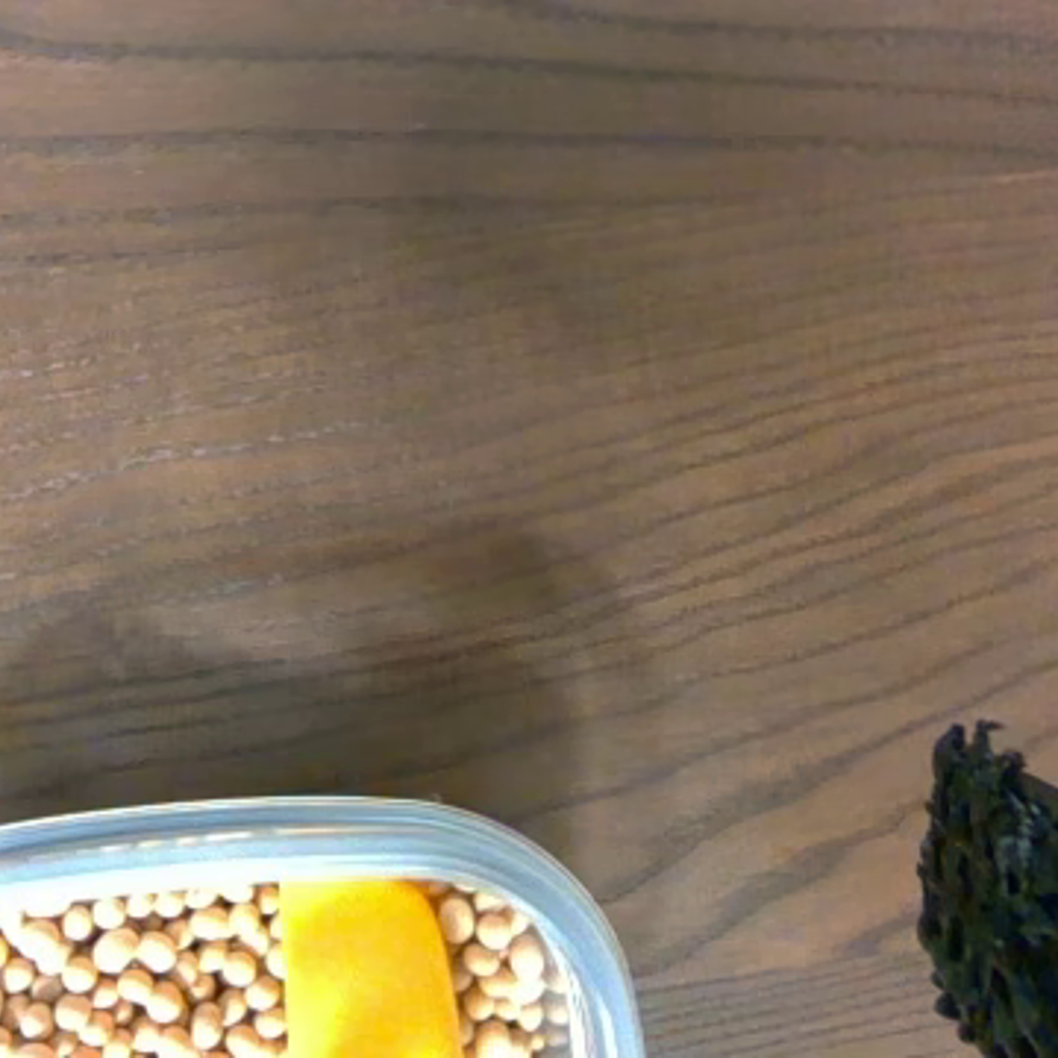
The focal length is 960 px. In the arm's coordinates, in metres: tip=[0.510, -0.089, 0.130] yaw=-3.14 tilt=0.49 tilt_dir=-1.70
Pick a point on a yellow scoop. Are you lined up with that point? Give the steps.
Yellow scoop: at (365, 956)
Where the gripper would land: (383, 699)
Gap right in the image: about -0.004 m
Gap up in the image: about -0.038 m
Image right, in the arm's axes = (cos(yaw), sin(yaw)) = (cos(-3.14), sin(-3.14)) = (-1.000, -0.002)
Image up, in the arm's axes = (-sin(yaw), cos(yaw)) = (0.002, -1.000)
Move = gap right * image right + gap up * image up = -0.004 * (-1.000, -0.002) + (-0.038) * (0.002, -1.000) = (0.004, 0.038) m
New position = tip + move = (0.510, -0.089) + (0.004, 0.038) = (0.514, -0.051) m
Distance to move = sqrt(0.004^2 + 0.038^2) = 0.038 m
Lined up (within 0.02 m)? 0.038 >= 0.02, so no
